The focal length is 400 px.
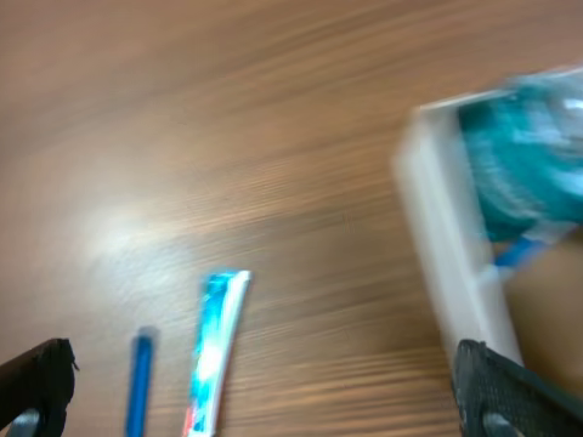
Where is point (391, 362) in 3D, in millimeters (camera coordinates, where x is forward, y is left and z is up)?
(302, -75, -109)

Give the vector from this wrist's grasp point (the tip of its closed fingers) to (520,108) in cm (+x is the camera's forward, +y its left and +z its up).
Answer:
(9.5, -11.3, 8.5)

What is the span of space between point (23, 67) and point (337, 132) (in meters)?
0.33

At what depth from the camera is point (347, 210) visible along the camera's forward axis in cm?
32.5

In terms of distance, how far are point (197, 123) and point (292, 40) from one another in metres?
0.11

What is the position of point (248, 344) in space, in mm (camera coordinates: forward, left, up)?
(315, 35, -101)

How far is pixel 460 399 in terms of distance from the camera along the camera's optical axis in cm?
9.5

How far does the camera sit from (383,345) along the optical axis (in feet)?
1.00

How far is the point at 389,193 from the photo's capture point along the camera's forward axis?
0.32 meters

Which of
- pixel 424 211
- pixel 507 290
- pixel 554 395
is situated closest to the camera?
pixel 554 395

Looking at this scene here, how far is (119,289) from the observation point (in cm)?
33.4

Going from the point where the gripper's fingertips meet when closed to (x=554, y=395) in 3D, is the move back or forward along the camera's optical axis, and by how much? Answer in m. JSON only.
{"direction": "back", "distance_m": 0.026}

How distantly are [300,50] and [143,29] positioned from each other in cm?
15.8

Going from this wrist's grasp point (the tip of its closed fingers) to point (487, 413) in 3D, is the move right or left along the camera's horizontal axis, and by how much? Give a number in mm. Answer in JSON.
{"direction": "right", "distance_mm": 48}

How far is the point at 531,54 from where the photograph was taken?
33.2 cm

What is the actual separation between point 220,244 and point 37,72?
0.878 ft

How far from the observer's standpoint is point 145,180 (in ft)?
1.15

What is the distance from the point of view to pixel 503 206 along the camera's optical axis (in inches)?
8.64

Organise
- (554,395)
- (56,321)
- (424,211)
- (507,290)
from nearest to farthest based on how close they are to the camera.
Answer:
(554,395) < (424,211) < (507,290) < (56,321)

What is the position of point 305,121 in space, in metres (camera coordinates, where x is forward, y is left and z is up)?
(0.342, -0.011, 0.083)

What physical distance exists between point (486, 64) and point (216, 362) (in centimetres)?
32.5

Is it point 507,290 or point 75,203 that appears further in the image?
point 75,203

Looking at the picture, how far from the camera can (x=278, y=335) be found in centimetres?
31.4

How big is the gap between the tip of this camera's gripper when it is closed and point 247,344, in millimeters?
232

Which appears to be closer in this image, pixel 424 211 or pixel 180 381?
pixel 424 211

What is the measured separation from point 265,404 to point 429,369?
0.418ft

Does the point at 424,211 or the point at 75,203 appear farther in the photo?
the point at 75,203
